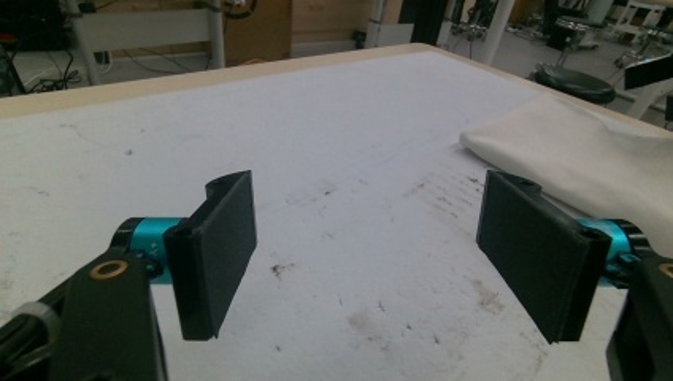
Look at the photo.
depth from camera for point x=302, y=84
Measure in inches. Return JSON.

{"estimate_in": 15.8}

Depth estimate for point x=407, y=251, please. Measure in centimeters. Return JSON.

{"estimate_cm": 20.9}

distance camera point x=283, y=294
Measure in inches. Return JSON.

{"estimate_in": 6.9}

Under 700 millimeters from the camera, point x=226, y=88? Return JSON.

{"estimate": true}

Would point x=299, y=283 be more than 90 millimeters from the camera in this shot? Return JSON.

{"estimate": true}

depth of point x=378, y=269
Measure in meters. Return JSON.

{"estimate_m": 0.196}

